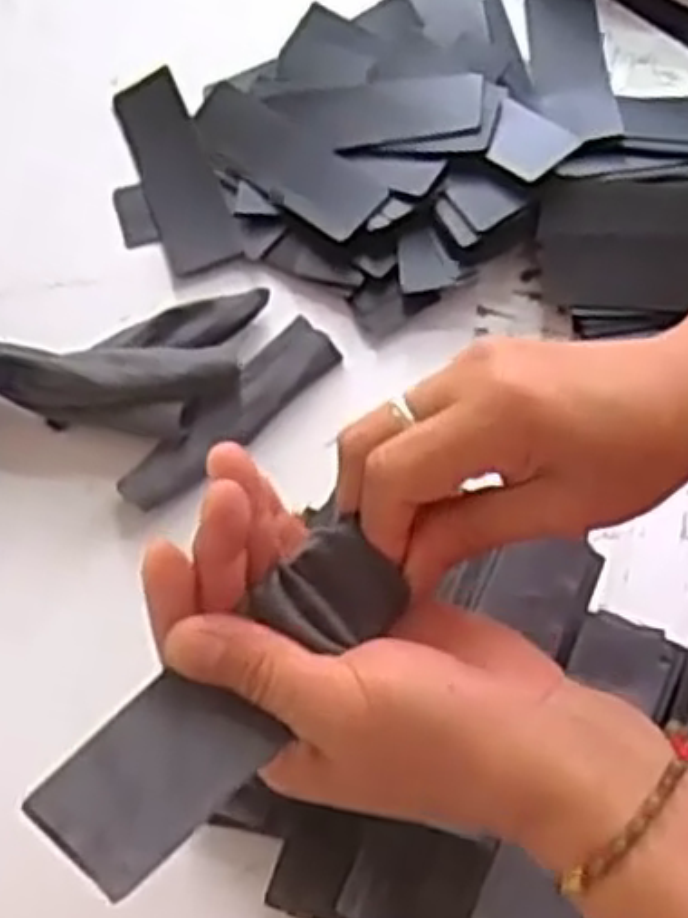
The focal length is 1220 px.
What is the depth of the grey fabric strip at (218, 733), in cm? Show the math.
Opposite edges: (67, 856), (382, 554)
True span: about 13.4 cm
Span in pixels = sqrt((382 - 67)^2 + (856 - 554)^2) = 436 px
Distance from the camera = focal length * true span / span in pixels = 1220 * 13.4 / 436 = 37.5 cm
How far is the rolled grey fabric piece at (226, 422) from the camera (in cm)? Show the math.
Opposite edges: (133, 506), (325, 334)
True span: about 15.0 cm
Span in pixels = sqrt((325 - 133)^2 + (506 - 334)^2) = 258 px
Distance from the camera = focal length * true span / span in pixels = 1220 * 15.0 / 258 = 70.9 cm
